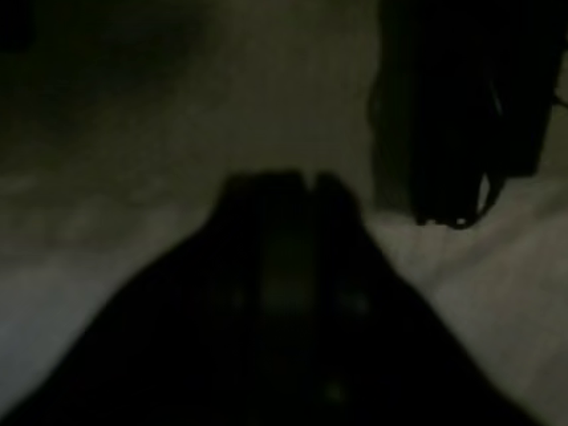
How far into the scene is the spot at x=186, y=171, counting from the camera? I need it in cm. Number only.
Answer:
76.3
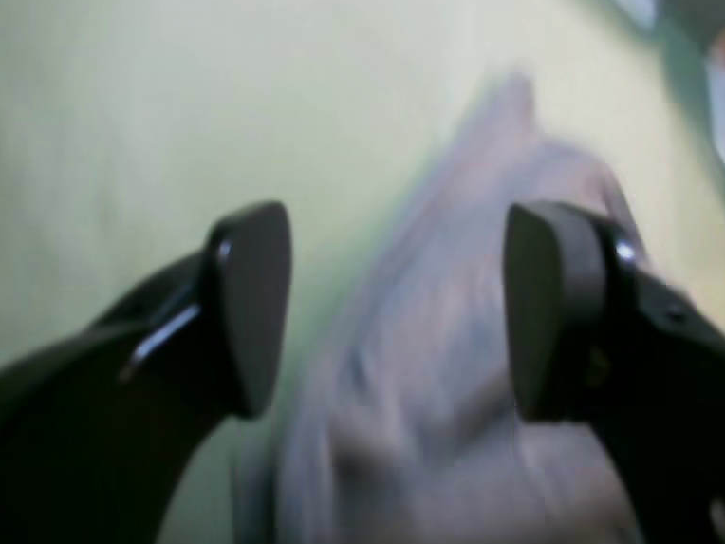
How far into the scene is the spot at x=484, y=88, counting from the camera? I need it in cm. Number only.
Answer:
32.6
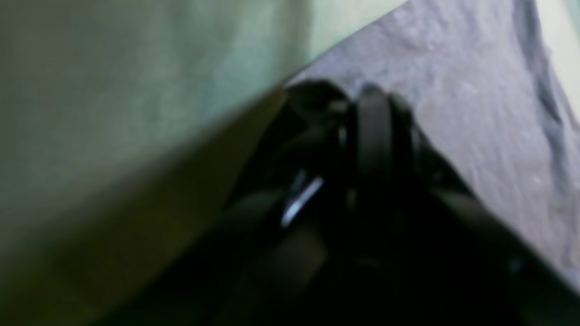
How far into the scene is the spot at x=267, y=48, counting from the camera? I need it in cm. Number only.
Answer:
24.0
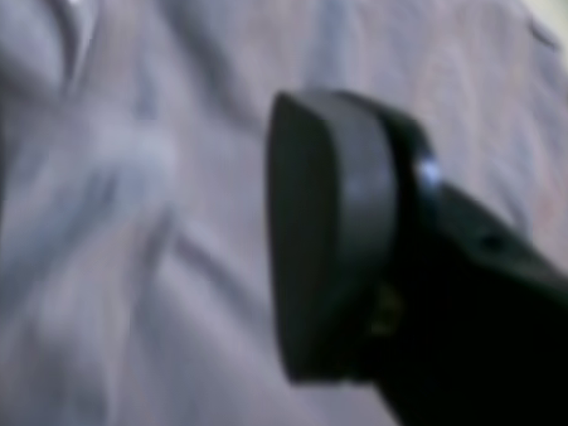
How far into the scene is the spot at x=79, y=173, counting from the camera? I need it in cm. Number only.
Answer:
19.7
